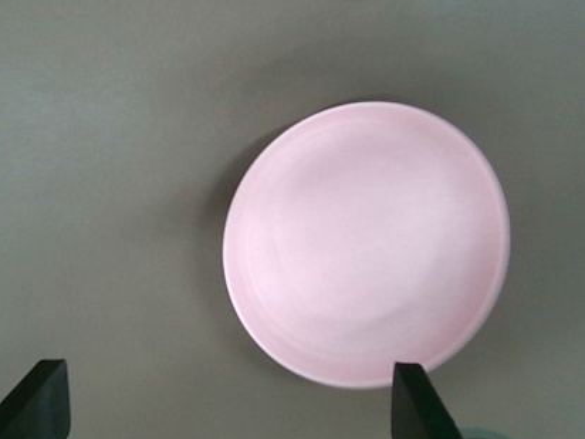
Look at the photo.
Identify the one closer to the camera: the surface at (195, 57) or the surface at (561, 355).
the surface at (195, 57)
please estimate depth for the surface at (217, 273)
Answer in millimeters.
395 mm
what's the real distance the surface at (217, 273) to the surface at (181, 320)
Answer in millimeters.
43 mm
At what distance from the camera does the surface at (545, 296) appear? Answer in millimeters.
443 mm
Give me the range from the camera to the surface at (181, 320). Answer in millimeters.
397 mm
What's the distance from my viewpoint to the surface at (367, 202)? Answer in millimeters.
399 mm
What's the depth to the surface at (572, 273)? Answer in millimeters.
443 mm
